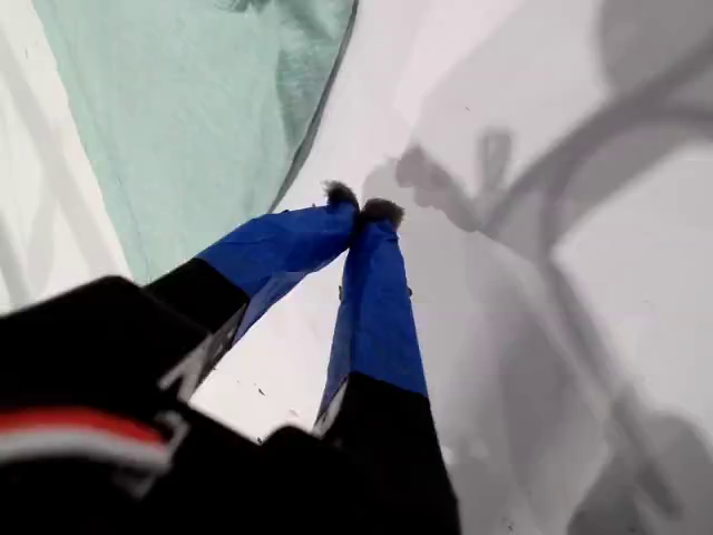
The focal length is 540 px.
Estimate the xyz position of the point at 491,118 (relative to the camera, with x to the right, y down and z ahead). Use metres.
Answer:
(0.044, -0.047, 0.174)

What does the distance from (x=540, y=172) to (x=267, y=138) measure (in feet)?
0.414

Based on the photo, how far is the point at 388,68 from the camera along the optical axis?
0.196 m

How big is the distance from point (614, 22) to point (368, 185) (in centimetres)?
9.7

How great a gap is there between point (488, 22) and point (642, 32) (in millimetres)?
45

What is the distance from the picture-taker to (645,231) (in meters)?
0.151

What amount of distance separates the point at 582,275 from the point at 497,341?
38 millimetres

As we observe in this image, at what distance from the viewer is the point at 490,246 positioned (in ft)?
0.601

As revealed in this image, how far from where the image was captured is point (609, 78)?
149 millimetres

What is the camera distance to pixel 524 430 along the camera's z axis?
187 mm

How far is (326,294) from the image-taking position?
0.793 feet

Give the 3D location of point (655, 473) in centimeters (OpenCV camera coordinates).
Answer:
(8.9, 6.0, 16.1)

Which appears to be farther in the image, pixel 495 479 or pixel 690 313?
pixel 495 479

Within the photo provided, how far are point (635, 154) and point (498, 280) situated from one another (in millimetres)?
56

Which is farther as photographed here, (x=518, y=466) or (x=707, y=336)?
(x=518, y=466)

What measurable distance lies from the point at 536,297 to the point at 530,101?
6.0 centimetres

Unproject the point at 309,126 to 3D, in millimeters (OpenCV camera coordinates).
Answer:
(-18, -58, 226)

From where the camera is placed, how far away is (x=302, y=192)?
0.782 ft

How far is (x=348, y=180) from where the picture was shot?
219 mm

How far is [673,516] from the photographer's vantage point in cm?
16.0

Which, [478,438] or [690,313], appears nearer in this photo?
[690,313]
